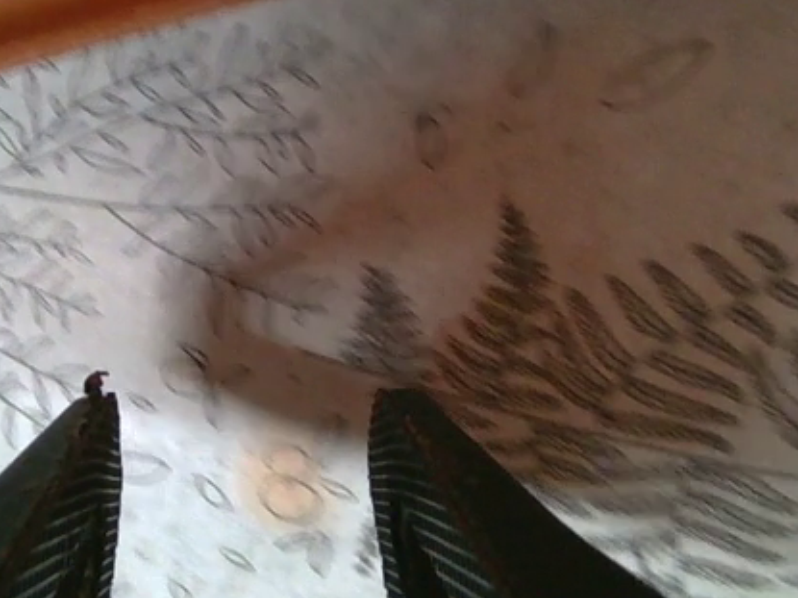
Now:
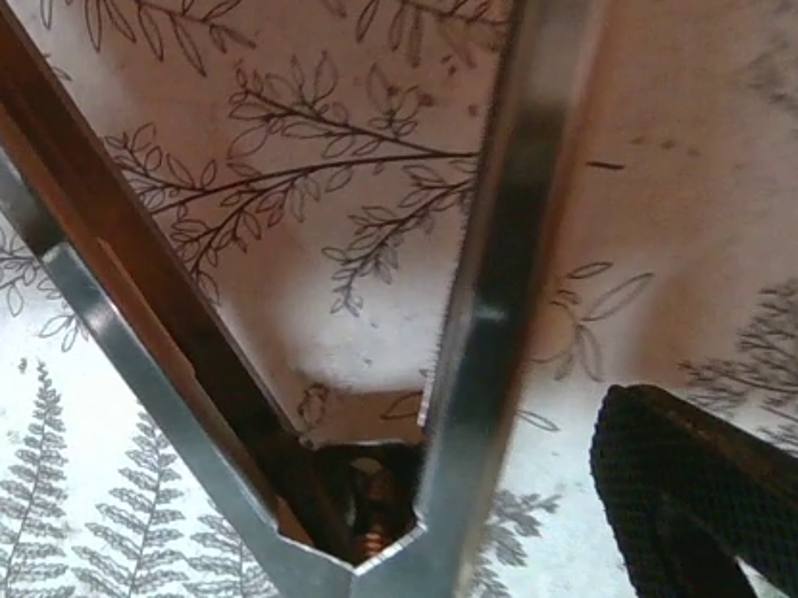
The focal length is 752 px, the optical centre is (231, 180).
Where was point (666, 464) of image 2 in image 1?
on the gripper
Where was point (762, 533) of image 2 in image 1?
on the gripper
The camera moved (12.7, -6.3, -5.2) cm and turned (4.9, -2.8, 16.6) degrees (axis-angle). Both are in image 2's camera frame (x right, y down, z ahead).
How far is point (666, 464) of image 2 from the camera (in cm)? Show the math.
In image 1: it moves with the camera, so can't triangulate
Estimated depth ≈ 8.1 cm
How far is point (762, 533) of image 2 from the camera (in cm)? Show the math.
In image 1: it moves with the camera, so can't triangulate
Estimated depth ≈ 6.7 cm
